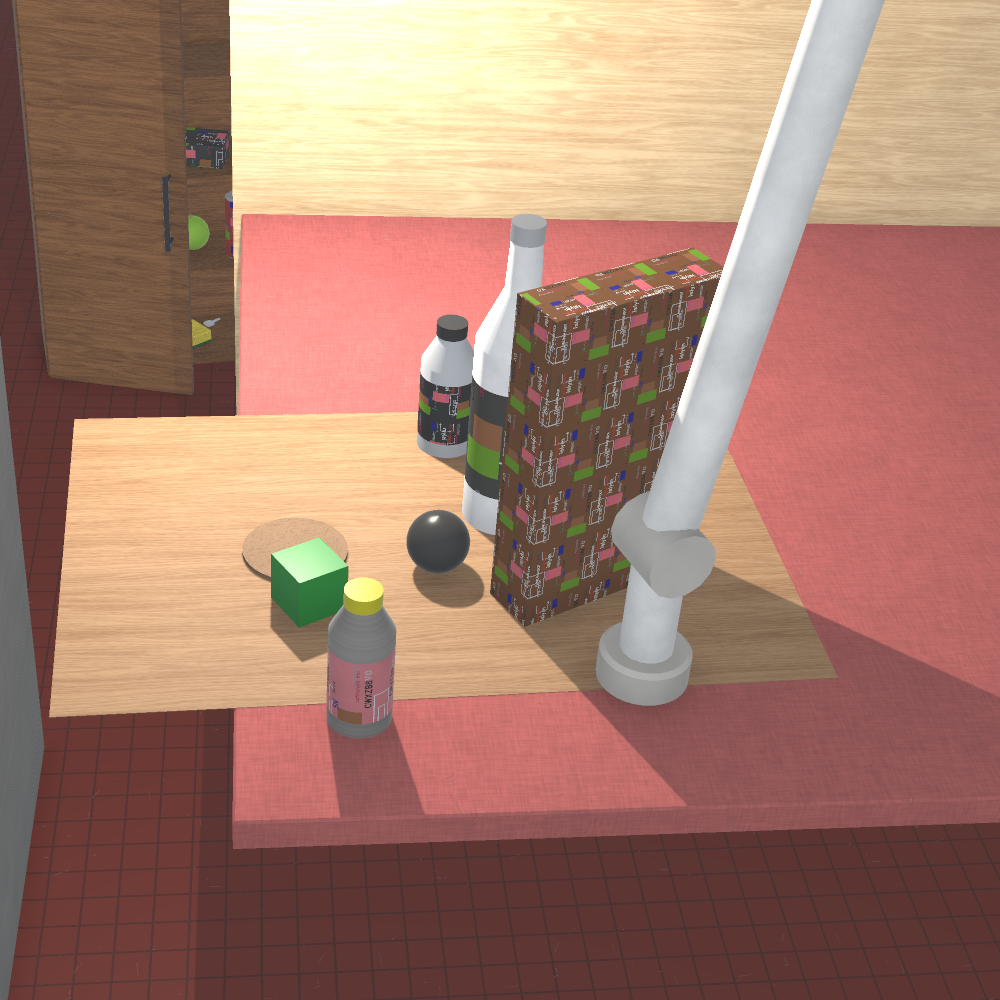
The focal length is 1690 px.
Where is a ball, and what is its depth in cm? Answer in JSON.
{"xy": [438, 541], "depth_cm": 147.2}
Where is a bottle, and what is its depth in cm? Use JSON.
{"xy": [445, 390], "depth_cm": 161.8}
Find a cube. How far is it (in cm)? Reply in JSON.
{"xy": [308, 581], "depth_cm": 141.0}
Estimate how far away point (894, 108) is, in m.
2.095
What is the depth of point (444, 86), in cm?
200.9
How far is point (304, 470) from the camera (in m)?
1.626
